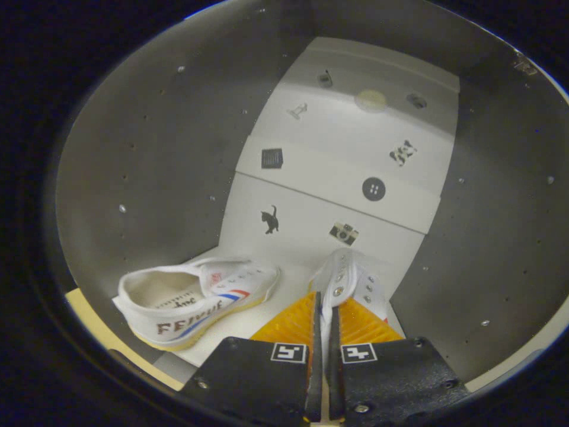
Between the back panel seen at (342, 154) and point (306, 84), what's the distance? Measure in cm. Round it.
approximately 18 cm
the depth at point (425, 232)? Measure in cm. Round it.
approximately 24 cm
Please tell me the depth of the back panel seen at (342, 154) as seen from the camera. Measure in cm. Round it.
approximately 27 cm
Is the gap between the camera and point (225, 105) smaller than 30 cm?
yes
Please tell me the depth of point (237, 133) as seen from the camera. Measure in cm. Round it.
approximately 28 cm
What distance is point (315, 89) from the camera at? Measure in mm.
approximately 277 mm
